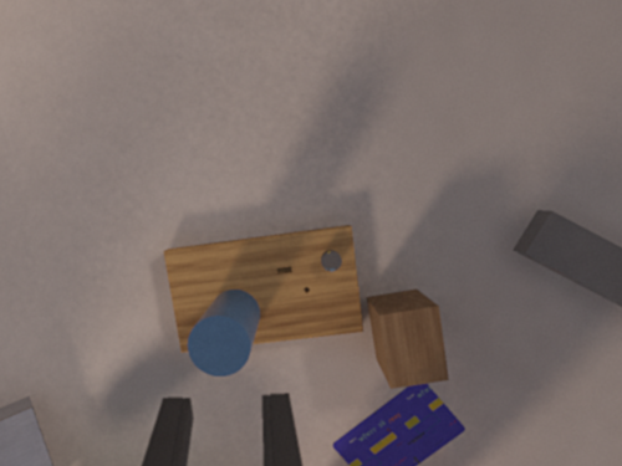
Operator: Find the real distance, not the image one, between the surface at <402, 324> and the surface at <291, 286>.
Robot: 0.077 m
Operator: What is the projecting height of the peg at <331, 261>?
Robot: 0.007 m
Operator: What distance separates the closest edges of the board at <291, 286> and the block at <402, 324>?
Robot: 0.006 m
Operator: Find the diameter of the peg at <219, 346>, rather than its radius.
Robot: 0.035 m
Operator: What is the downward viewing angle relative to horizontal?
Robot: 84 deg
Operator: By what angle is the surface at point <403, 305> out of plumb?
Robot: 1 deg
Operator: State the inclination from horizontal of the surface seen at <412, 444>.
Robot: 0 deg
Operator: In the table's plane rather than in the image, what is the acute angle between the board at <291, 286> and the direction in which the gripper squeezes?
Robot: 7 deg
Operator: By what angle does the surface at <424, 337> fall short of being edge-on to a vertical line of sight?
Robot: 90 deg
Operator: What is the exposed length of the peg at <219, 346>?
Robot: 0.063 m
